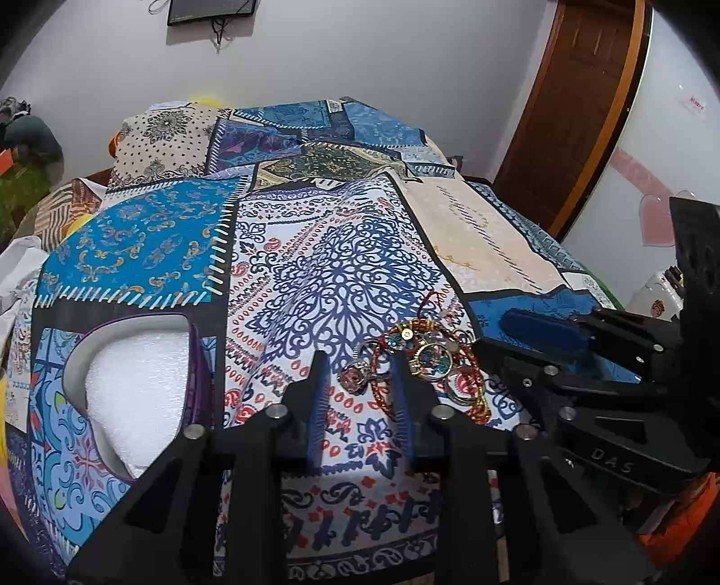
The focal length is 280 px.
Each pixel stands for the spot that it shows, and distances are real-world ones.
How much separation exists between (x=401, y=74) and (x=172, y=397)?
5.544 feet

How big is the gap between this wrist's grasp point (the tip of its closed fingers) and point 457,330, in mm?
62

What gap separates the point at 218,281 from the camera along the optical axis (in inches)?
7.65

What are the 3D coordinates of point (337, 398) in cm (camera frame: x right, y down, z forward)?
(-1.1, 4.9, 11.8)

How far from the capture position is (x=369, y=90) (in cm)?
122.6

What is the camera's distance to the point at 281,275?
20.7 centimetres

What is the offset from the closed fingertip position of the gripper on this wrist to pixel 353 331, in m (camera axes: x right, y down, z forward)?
(-0.004, -0.013, 0.011)

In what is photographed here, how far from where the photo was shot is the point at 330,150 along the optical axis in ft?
1.40

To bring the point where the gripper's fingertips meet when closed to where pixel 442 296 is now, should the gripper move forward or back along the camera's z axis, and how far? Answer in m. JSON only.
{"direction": "forward", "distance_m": 0.041}

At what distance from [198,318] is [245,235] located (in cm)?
9.2

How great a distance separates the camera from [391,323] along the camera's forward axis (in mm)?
149

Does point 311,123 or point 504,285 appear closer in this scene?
point 504,285

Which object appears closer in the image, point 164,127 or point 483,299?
point 483,299

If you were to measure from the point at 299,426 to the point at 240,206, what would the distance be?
0.24m

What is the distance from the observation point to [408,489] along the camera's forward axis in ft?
0.27

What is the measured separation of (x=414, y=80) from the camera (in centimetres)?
124.1

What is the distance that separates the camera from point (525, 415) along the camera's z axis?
0.351 ft

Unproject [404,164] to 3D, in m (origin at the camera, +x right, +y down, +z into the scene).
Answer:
(0.069, -0.201, 0.409)

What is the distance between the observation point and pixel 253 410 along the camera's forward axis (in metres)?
0.11

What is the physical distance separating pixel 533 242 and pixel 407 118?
1.51 metres

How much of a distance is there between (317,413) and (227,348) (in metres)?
0.11

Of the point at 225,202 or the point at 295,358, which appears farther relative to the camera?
the point at 225,202

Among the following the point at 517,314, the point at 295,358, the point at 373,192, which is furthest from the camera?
the point at 373,192

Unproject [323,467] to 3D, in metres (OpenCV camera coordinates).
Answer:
(-0.015, 0.069, 0.091)

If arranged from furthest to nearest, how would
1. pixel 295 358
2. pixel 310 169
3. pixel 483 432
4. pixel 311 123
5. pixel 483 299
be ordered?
pixel 311 123 > pixel 310 169 > pixel 483 299 > pixel 295 358 > pixel 483 432

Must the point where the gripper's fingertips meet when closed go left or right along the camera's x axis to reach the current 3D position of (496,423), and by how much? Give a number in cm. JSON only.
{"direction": "right", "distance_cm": 6.2}

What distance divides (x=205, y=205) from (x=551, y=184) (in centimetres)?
191.3
